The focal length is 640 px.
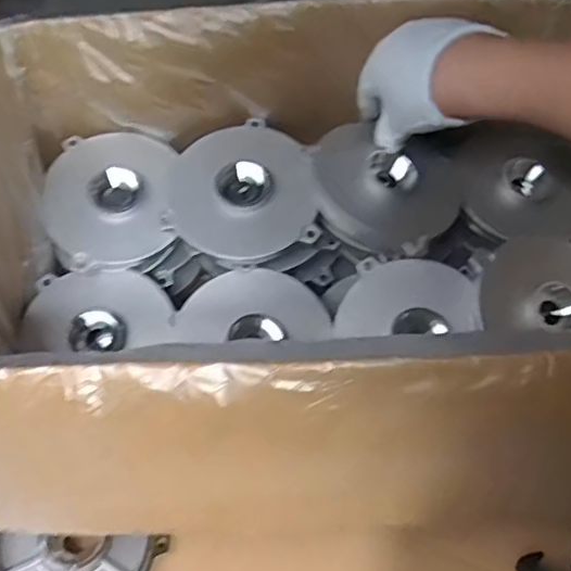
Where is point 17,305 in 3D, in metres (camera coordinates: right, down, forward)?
(-0.189, 0.014, 0.452)

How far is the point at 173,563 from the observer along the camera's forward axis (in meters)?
0.460

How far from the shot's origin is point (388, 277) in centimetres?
46.1

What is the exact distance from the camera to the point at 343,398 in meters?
0.310

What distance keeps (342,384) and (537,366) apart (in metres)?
0.091

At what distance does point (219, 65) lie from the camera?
45.5 centimetres

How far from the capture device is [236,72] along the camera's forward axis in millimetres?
461

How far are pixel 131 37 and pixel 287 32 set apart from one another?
107 mm

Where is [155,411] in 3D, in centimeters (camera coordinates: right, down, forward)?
(-6.5, 6.3, 32.0)

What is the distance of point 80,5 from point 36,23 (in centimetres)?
209.6

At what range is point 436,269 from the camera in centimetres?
45.8

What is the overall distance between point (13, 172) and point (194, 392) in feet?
0.758

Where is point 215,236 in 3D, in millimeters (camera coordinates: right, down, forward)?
(-51, -36, 468)

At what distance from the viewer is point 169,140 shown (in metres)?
0.508

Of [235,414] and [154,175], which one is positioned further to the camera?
[154,175]

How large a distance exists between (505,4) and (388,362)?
270 mm

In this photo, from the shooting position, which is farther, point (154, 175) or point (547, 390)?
point (154, 175)

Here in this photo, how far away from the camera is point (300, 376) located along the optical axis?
0.306 meters

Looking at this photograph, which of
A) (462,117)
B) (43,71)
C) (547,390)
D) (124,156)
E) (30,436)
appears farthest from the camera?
(124,156)

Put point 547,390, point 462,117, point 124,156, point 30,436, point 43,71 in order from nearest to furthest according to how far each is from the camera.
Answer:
point 547,390
point 30,436
point 462,117
point 43,71
point 124,156

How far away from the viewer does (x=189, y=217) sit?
0.475 meters

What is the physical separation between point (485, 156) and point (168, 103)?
0.254 meters

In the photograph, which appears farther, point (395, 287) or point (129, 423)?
point (395, 287)
